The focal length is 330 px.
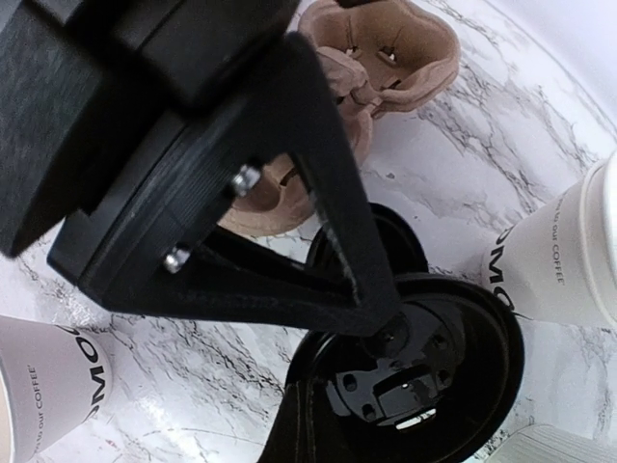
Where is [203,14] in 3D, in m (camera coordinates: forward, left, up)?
(0.031, 0.011, 0.024)

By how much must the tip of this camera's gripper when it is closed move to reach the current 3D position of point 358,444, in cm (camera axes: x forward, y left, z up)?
(1.8, -2.2, -3.4)

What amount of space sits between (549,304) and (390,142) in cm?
15.4

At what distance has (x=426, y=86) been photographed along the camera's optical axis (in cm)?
18.1

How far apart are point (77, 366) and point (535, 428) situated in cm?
31.3

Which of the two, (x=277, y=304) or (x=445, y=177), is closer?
(x=277, y=304)

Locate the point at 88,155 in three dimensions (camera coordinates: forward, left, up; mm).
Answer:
(37, 28, 10)

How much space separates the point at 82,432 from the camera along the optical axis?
6.78 inches

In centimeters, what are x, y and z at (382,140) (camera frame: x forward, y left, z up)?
(23.3, -6.0, 6.5)

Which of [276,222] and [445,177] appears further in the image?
[445,177]

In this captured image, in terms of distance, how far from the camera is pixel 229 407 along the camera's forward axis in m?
0.185

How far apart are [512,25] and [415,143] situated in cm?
24.2

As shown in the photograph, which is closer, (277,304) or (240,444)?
(277,304)

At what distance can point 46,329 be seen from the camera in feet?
0.464

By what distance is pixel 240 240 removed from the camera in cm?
9.5

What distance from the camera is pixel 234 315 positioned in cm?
7.2

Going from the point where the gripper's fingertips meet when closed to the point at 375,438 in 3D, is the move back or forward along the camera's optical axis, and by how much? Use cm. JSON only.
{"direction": "forward", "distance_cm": 1.9}

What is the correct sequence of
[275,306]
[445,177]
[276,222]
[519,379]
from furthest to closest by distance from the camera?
[445,177]
[276,222]
[519,379]
[275,306]

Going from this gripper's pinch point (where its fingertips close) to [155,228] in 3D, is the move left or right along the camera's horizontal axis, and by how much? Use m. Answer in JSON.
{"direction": "left", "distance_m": 0.027}

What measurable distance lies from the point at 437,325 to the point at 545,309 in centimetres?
9.5

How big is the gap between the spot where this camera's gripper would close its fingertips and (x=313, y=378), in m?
0.010

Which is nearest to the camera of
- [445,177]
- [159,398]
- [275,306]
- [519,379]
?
[275,306]

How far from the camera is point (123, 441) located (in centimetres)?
17.4

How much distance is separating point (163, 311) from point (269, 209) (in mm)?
111

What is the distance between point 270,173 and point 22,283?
0.214 m

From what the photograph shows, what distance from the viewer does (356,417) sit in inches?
4.45

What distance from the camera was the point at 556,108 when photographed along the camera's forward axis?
0.255 m
